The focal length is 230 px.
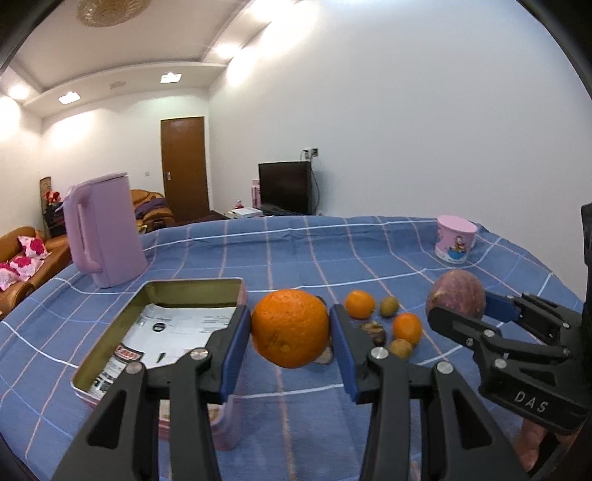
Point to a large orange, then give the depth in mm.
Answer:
(290, 327), 103 mm

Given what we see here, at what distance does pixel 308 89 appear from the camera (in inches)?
62.77

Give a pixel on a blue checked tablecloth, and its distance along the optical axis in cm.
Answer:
(296, 244), 46.8 cm

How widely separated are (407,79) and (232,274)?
1363 mm

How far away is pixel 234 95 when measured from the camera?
270.2 centimetres

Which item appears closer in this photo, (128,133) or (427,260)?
(427,260)

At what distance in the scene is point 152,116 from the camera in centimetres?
308.3

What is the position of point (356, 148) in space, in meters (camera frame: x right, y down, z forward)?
(0.409, -0.626, 1.403)

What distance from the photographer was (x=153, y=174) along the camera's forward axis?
340.7cm

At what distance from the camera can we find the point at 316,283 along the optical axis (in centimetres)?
35.4

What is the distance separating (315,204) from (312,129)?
63.3 centimetres

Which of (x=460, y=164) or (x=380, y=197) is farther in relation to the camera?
(x=380, y=197)

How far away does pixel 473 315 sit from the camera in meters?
0.109

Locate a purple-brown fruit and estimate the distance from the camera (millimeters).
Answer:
(456, 298), 118 millimeters

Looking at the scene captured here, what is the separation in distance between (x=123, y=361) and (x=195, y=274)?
0.741 ft

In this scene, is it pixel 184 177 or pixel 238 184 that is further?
pixel 184 177

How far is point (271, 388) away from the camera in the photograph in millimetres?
170

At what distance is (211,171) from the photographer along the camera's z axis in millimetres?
4046

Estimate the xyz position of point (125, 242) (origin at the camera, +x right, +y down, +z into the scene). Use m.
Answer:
(-0.335, 0.000, 0.352)

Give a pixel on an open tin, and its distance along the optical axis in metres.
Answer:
[192,287], 0.275 metres

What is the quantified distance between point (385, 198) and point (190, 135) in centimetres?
388.9
